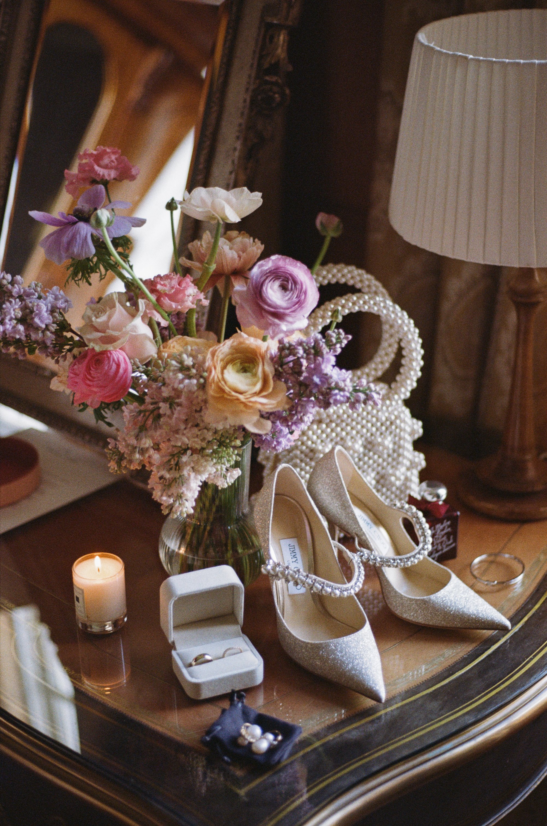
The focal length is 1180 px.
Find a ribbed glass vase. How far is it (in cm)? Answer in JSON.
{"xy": [215, 531], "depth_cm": 100.8}
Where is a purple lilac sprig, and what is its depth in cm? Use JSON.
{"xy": [312, 386], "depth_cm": 84.9}
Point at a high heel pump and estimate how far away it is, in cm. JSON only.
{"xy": [315, 589], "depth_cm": 94.5}
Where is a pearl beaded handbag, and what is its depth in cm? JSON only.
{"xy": [367, 423], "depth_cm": 110.3}
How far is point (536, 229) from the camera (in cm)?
97.7
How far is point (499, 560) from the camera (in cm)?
109.2
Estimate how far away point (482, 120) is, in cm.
96.2
